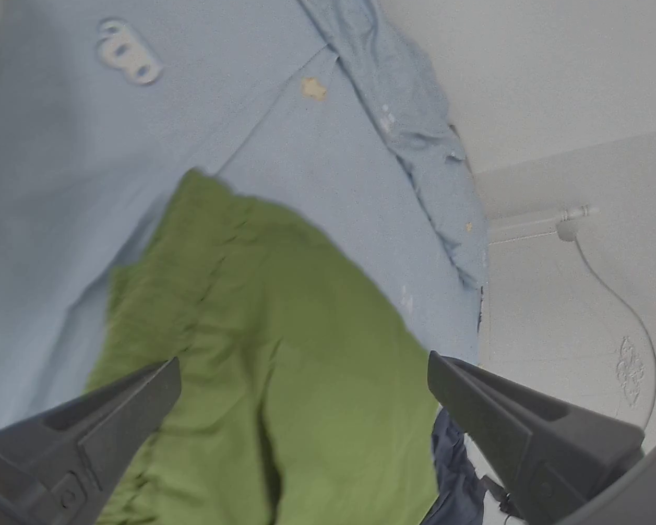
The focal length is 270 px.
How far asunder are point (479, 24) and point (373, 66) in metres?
1.114

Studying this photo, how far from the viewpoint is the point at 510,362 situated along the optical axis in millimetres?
861

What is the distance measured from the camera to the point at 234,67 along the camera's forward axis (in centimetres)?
17.2

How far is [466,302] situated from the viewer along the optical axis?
78.6cm

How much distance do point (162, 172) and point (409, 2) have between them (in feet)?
4.608

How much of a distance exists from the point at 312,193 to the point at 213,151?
103mm

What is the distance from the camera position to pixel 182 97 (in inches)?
5.41

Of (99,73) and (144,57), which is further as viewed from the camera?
(144,57)

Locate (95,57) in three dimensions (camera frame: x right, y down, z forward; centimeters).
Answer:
(-12.8, -11.0, 9.0)

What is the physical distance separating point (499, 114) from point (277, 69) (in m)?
1.506

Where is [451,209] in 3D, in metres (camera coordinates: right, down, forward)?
(0.273, -0.111, 0.566)

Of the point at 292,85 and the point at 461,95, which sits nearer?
the point at 292,85

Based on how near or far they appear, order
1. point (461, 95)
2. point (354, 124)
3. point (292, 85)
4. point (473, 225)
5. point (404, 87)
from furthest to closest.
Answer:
point (461, 95) > point (473, 225) > point (404, 87) > point (354, 124) > point (292, 85)

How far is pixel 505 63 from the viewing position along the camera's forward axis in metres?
0.966

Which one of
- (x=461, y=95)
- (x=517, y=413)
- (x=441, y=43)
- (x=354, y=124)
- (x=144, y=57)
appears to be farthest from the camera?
(x=461, y=95)

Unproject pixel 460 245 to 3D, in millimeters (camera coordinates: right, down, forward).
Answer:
(323, -36, 629)

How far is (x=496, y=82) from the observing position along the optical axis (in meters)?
1.057

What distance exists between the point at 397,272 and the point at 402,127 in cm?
23.5

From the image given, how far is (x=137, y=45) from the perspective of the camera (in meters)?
0.109

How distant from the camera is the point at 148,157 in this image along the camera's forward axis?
12.2 centimetres

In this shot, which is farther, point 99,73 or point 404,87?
point 404,87

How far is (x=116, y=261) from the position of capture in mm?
106
